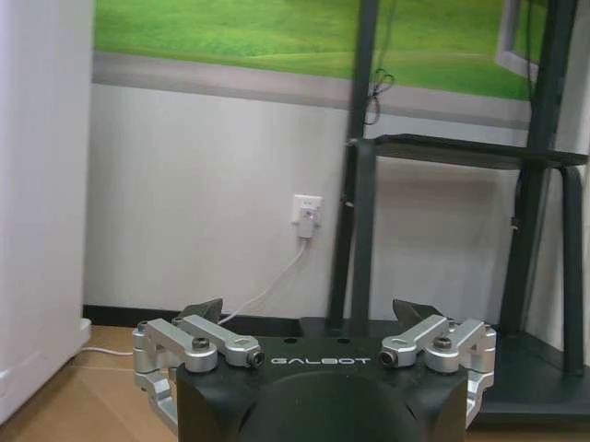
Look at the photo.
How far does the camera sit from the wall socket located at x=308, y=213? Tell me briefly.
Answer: The wall socket located at x=308, y=213 appears at a camera distance of 1.021 m.
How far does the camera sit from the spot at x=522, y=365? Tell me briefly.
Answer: The spot at x=522, y=365 appears at a camera distance of 0.846 m.
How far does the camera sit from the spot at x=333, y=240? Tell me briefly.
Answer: The spot at x=333, y=240 appears at a camera distance of 1.069 m.
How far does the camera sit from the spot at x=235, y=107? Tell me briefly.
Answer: The spot at x=235, y=107 appears at a camera distance of 1.004 m.
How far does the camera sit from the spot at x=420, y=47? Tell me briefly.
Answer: The spot at x=420, y=47 appears at a camera distance of 1.026 m.
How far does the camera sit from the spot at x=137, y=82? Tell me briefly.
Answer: The spot at x=137, y=82 appears at a camera distance of 0.976 m.
